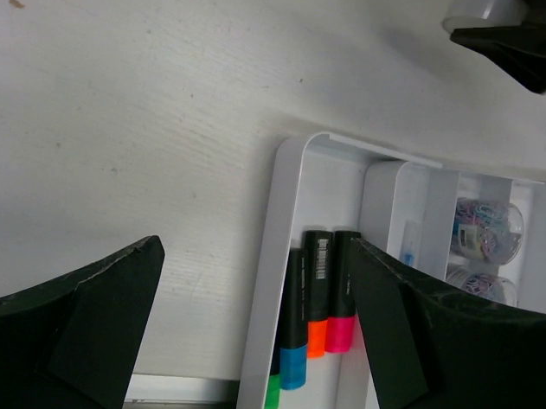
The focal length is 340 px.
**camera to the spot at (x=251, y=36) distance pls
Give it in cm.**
around 24.5 centimeters

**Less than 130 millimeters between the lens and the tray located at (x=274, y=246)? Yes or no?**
no

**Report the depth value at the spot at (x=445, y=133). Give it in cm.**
around 34.0 centimeters

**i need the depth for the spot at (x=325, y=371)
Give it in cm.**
around 30.4 centimeters

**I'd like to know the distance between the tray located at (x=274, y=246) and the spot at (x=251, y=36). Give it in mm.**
around 153 millimeters

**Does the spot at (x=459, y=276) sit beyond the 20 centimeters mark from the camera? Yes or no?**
yes

